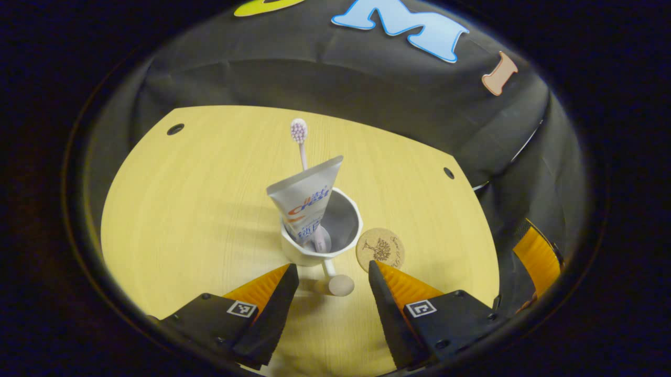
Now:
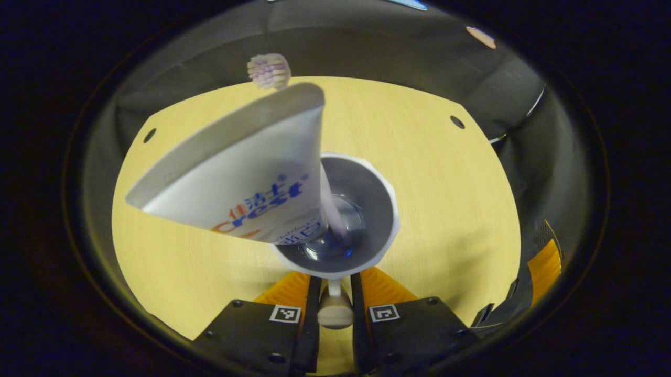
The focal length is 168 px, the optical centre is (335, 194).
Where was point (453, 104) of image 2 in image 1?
[446, 157]
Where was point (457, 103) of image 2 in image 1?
[450, 155]
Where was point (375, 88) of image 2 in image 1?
[388, 140]
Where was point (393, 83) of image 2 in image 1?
[401, 136]
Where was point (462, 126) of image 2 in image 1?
[452, 177]
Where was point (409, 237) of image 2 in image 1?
[416, 256]
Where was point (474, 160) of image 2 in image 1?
[458, 203]
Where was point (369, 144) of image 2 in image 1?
[387, 188]
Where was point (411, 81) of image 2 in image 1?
[415, 135]
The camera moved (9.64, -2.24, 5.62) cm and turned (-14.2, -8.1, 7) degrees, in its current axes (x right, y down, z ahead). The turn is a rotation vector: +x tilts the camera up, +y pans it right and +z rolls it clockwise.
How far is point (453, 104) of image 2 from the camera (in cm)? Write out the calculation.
In image 1: (446, 157)
Lens distortion: too large to triangulate
Depth ≈ 37.0 cm
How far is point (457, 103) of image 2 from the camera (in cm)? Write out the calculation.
In image 1: (450, 155)
Lens distortion: too large to triangulate
Depth ≈ 38.3 cm
